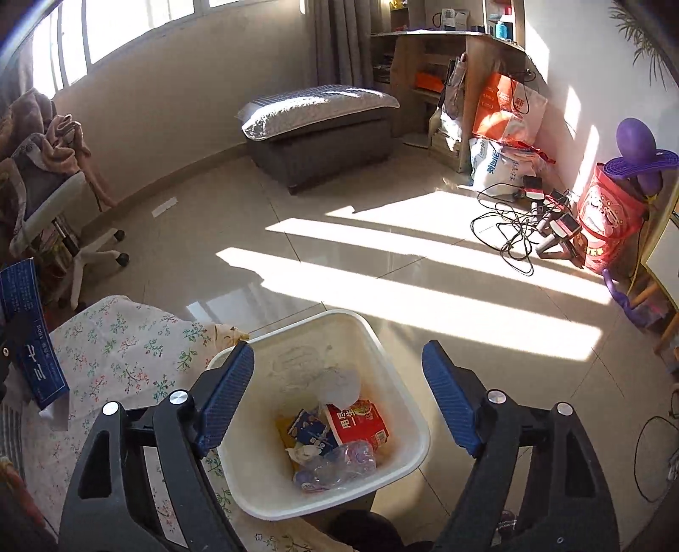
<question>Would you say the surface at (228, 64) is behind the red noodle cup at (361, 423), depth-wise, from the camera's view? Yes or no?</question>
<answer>Yes</answer>
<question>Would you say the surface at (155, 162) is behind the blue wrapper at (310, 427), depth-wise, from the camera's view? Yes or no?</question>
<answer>Yes</answer>
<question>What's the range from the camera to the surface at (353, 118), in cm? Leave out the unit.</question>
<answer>93.5</answer>
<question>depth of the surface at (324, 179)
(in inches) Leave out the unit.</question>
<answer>43.5</answer>
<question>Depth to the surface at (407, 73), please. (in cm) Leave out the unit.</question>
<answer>115.5</answer>
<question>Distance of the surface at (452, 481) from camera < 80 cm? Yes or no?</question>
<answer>Yes</answer>
